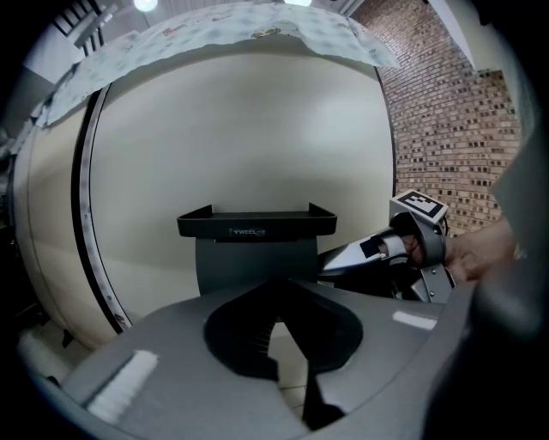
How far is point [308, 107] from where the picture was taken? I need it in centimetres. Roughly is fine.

Close to 20 centimetres.

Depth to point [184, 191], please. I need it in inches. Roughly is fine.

I'd say 8 inches.

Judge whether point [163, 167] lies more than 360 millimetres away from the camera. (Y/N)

N

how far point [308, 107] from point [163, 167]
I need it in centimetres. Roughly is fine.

The distance is about 30 centimetres.

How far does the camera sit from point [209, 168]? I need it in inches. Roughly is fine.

8 inches from the camera.

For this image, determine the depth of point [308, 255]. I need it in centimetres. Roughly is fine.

Estimated at 13 centimetres.

